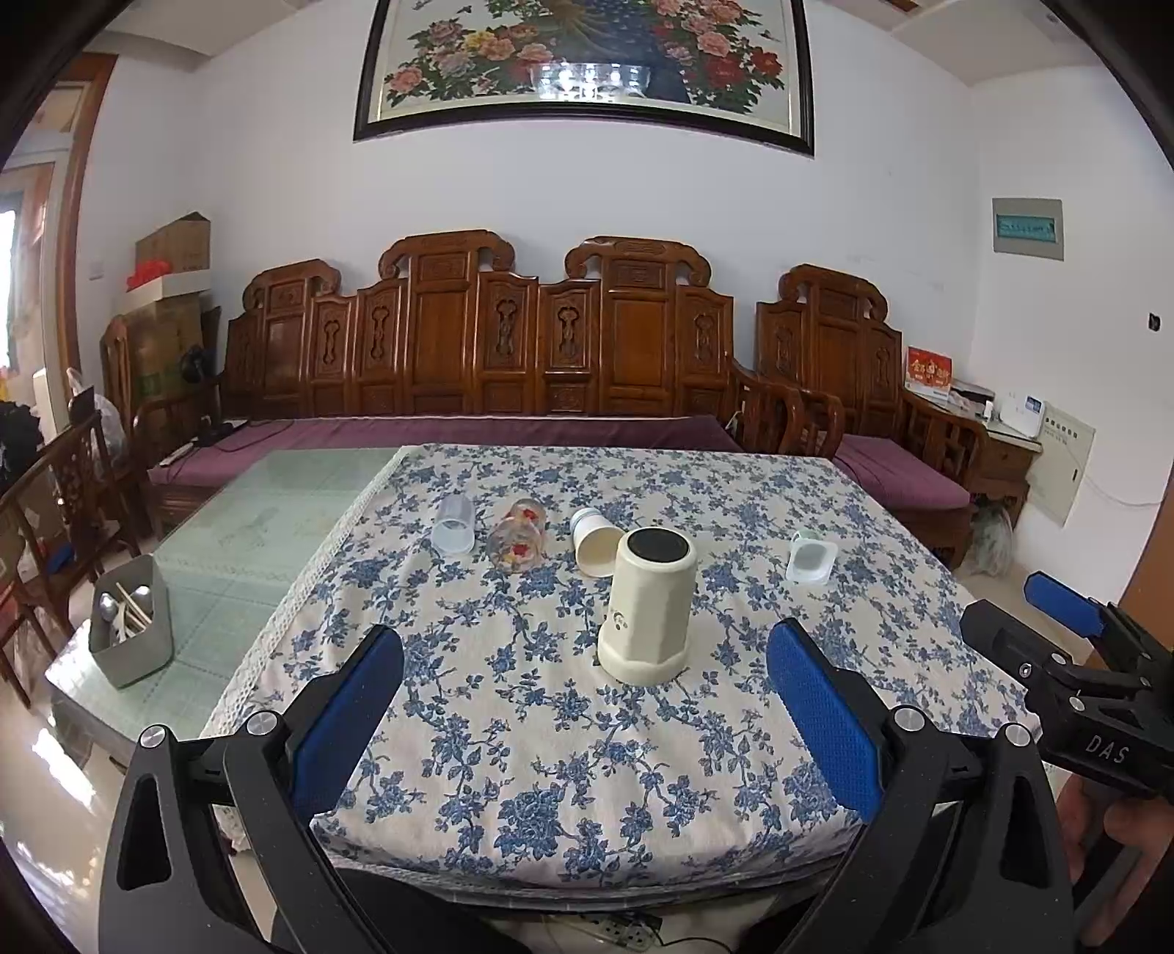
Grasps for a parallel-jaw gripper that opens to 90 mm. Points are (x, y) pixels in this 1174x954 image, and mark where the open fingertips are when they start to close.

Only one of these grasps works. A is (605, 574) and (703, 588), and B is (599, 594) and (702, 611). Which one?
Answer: A

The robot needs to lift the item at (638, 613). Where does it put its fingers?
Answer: [[604, 573], [704, 587]]

